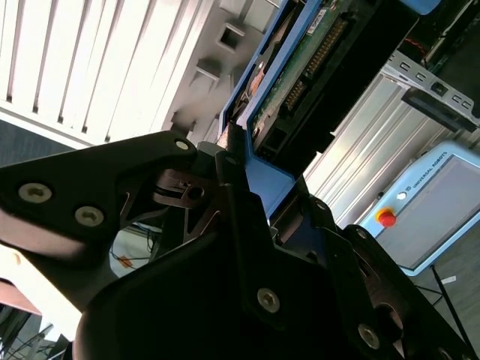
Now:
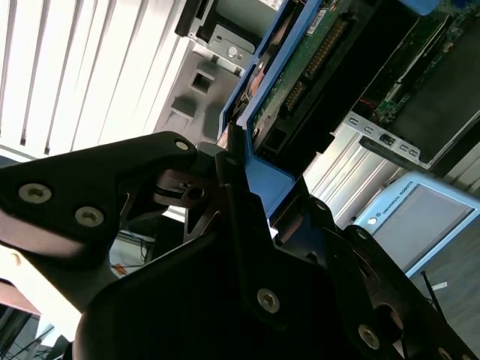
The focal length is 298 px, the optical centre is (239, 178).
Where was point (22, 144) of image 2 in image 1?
[35, 112]
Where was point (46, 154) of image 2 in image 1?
[60, 122]
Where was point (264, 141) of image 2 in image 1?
moved
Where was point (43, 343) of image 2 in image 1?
[46, 338]
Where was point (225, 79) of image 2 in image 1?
[251, 41]
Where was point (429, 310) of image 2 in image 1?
on the gripper
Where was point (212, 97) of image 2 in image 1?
[238, 59]
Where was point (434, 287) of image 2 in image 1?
[444, 281]
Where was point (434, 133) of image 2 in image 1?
out of view
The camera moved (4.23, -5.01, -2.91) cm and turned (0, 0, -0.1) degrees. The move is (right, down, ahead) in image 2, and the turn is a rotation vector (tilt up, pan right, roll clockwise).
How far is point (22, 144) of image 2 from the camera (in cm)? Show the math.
Match in image 1: (35, 112)
Lens distortion: small
Corrected for the turn = (35, 112) rotated by (0, 0, 0.1) degrees = (35, 112)
Shift in y = 112 - 144 = -32 px
Pixels from centre = 112 - 178 = -66 px
Depth = (focal length * move down - pixels from centre * move ahead) / shift = (298 * (-5.01) - (-66) * (-2.91)) / (-32) = (-1492.98 - 192.06) / (-32) = -1685.04 / (-32) = 52.7 cm
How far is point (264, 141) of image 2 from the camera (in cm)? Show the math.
Match in image 1: it moved, so can't triangulate
Depth: about 13.3 cm
